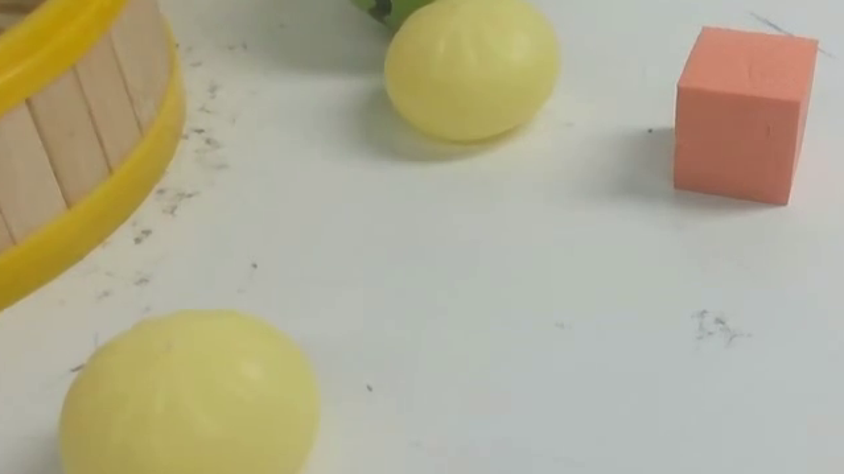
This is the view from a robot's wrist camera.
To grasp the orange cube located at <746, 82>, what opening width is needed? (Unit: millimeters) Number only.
35
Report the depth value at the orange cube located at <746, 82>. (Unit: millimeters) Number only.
323
